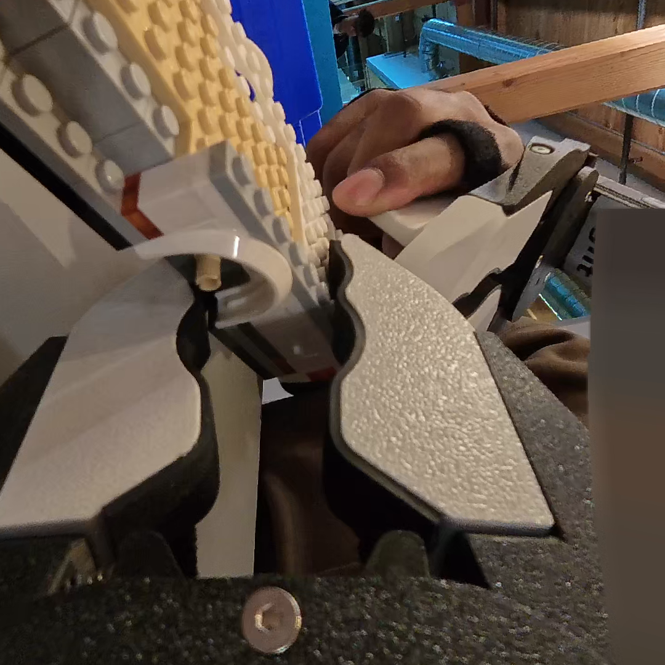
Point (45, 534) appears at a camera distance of 2.4 inches.
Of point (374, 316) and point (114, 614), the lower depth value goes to point (114, 614).
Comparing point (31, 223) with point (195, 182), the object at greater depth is point (31, 223).
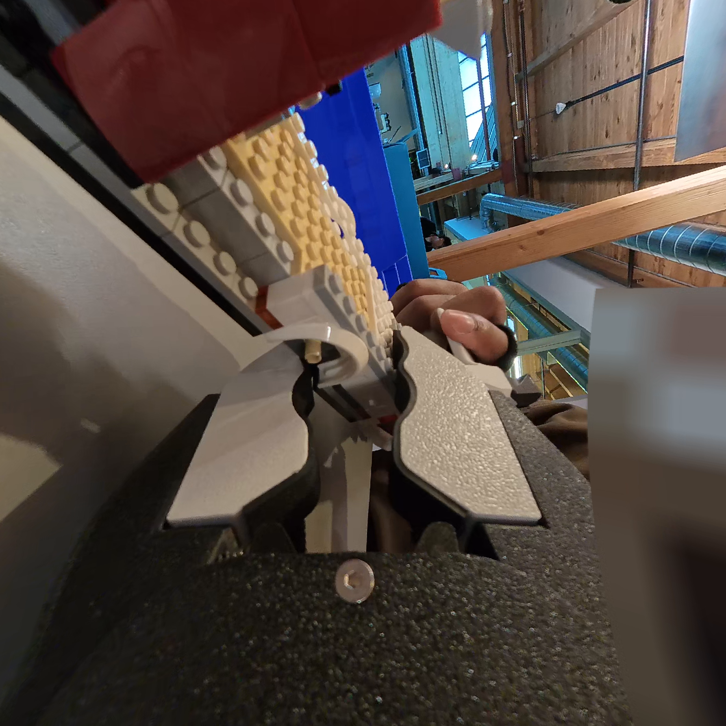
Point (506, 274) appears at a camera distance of 187.1 inches.
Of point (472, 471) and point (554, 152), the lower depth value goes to point (472, 471).
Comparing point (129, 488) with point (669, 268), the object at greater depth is point (669, 268).
